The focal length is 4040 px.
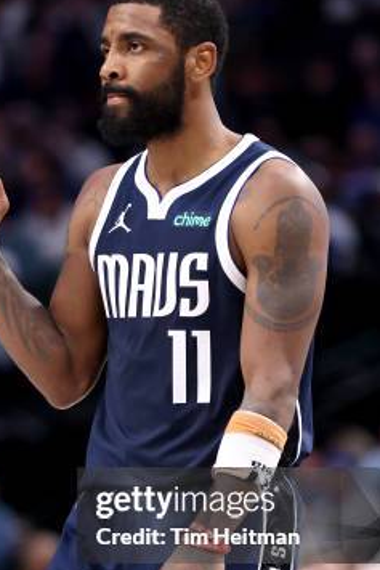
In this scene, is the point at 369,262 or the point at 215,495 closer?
the point at 215,495

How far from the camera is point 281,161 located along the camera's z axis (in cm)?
960

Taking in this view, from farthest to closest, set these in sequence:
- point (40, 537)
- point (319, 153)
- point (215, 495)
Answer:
point (319, 153) → point (40, 537) → point (215, 495)

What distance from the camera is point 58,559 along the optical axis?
978 cm

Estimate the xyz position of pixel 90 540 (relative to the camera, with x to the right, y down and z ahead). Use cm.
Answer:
(-24, 60, 956)

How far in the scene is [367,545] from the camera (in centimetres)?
1140

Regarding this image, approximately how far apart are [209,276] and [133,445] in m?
0.44

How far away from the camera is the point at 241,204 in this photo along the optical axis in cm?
947

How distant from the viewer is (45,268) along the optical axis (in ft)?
83.4

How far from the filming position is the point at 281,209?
9342 mm

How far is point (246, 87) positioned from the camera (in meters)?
28.8

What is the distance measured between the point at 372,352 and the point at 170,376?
15.6 meters

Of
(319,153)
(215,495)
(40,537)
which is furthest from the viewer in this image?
(319,153)

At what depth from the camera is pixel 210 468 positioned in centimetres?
941

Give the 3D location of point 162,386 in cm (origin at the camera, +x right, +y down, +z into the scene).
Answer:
(-6, 24, 954)

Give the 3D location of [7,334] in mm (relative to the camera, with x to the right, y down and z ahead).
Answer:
(-457, 124, 10097)

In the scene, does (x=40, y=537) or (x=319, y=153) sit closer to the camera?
(x=40, y=537)

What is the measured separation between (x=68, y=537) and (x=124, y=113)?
1.03 metres

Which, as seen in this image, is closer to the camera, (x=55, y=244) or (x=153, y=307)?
(x=153, y=307)

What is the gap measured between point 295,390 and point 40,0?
23016mm

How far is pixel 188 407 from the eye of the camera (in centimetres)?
950

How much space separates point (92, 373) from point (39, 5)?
21847mm

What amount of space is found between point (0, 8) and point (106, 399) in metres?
22.5
